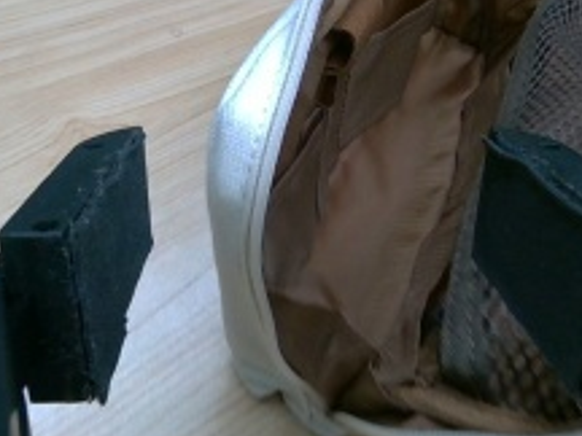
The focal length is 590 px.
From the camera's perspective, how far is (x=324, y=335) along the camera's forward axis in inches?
5.54

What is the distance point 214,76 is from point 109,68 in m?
0.047

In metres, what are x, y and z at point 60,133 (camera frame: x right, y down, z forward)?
(-0.093, -0.034, 0.232)

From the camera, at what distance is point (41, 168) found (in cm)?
22.0

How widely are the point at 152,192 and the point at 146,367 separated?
70 mm

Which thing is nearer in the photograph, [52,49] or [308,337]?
[308,337]

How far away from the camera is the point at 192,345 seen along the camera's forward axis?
0.186 m

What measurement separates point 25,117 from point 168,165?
6.3cm

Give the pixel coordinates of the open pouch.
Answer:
[459,200]

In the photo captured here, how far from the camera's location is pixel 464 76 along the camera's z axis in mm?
257

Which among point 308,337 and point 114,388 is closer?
point 308,337

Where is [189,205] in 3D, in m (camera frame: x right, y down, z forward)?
(-0.038, -0.005, 0.219)

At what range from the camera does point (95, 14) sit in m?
0.280

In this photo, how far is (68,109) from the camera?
24.0cm

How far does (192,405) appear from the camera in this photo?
17.4 cm

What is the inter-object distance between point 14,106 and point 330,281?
14.9cm

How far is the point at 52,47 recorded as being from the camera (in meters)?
0.262

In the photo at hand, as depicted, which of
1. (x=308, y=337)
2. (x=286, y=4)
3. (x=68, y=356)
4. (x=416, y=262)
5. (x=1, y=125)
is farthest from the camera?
(x=286, y=4)
